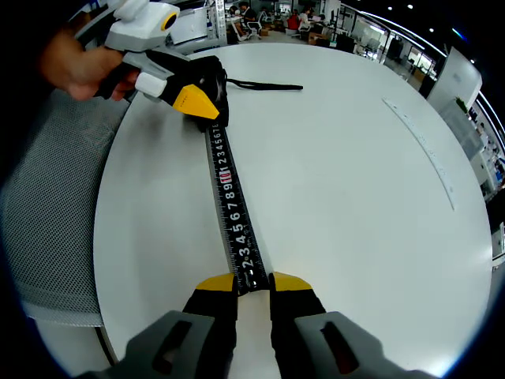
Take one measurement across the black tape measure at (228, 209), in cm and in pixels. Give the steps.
Real span ≈ 2.4 cm
Opposite edges: (218, 213), (245, 205)
Apparent span = √((245 − 218)² + (213 − 205)²) = 28 px
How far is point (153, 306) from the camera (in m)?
0.108
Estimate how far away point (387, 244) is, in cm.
12.9
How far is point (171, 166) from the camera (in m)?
0.173
